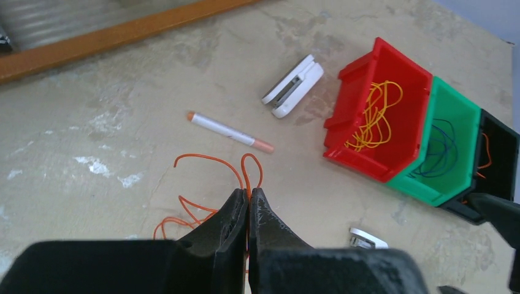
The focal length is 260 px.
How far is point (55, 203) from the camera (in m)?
0.277
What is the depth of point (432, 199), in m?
0.441
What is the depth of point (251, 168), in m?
0.363
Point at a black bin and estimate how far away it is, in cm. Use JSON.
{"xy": [500, 141], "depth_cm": 49.6}
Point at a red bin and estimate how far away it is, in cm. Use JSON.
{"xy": [346, 110], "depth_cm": 37.5}
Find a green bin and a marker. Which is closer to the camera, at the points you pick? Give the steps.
Green bin: at (466, 122), depth: about 44.7 cm
Marker: at (230, 131), depth: about 34.8 cm
Depths: 34.8 < 44.7
Closer to the camera: marker
